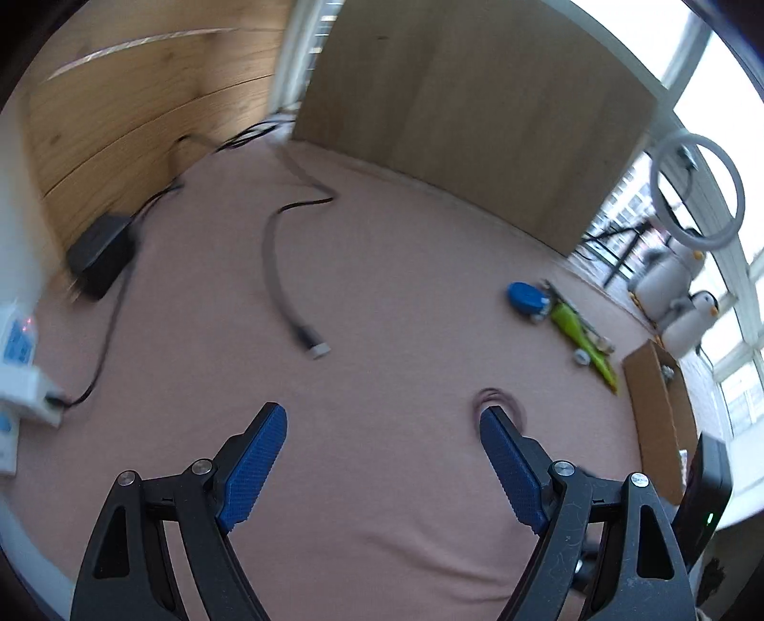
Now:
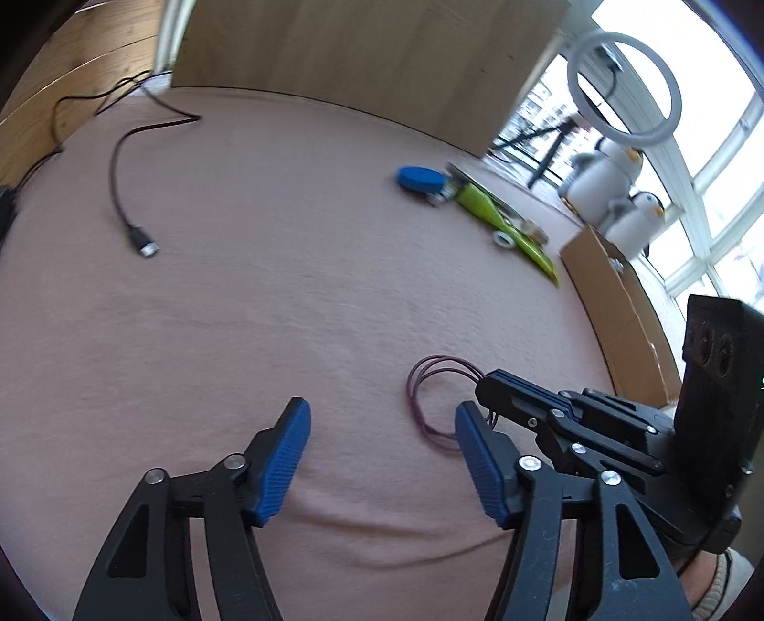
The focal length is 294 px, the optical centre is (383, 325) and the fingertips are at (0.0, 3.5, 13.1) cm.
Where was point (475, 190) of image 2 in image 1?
[566, 310]
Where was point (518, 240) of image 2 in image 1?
[593, 357]
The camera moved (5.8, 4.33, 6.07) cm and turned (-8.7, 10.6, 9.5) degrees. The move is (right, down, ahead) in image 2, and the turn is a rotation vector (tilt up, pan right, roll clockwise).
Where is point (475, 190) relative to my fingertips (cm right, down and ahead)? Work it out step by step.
Same point in image 1: (566, 310)
Lens distortion: too large to triangulate
Estimated depth ≈ 27.8 cm
Right of the camera ≈ 9.8 cm
Down from the camera ≈ -14.3 cm
From the fingertips = (right, down, depth) - fingertips = (9.8, -14.3, 27.8) - (0.0, 3.5, 13.1) = (9.8, -17.8, 14.7) cm
Would closing now pinch that exact spot? no
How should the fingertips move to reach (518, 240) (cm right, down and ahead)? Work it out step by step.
Same point in image 1: (593, 357)
Lens distortion: too large to triangulate
Estimated depth ≈ 28.9 cm
Right of the camera ≈ 14.9 cm
Down from the camera ≈ -9.3 cm
From the fingertips = (right, down, depth) - fingertips = (14.9, -9.3, 28.9) - (0.0, 3.5, 13.1) = (14.9, -12.8, 15.8) cm
Would closing now pinch that exact spot? no
